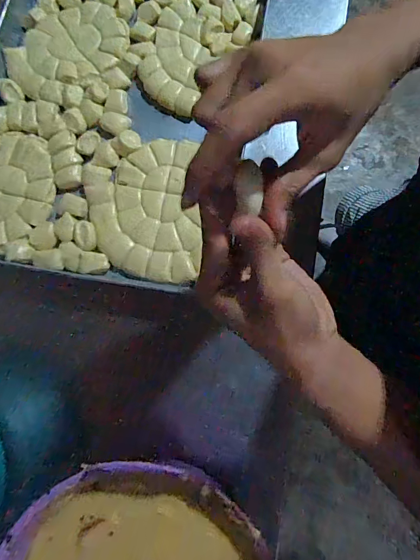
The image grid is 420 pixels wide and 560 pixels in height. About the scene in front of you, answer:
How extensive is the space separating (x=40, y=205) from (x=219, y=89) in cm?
43.8

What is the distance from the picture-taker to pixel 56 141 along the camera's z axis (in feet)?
1.81

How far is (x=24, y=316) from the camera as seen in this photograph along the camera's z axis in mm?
496

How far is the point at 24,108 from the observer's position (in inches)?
22.06

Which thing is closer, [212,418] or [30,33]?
[212,418]

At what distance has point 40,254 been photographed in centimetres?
54.1

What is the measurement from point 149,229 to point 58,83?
27.7cm

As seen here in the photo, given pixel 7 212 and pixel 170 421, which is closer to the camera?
pixel 170 421

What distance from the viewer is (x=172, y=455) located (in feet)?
1.36

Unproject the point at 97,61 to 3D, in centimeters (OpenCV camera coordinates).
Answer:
(-17.9, -35.3, 55.1)

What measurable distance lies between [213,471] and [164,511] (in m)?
0.11

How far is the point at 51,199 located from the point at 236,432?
0.41m

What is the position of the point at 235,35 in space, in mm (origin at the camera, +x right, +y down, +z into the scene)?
(40, -393, 527)

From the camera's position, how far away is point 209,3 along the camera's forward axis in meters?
0.53

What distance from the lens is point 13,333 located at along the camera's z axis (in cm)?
49.3

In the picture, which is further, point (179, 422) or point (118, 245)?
point (118, 245)

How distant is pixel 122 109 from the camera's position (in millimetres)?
544

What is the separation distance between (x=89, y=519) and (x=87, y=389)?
12.8 centimetres

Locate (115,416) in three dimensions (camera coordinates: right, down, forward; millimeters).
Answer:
(-99, 139, 439)

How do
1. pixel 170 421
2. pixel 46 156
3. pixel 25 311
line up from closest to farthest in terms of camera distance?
pixel 170 421, pixel 25 311, pixel 46 156

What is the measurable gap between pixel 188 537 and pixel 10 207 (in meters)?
0.48

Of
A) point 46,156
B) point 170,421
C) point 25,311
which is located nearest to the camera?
point 170,421

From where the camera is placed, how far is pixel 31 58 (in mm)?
559
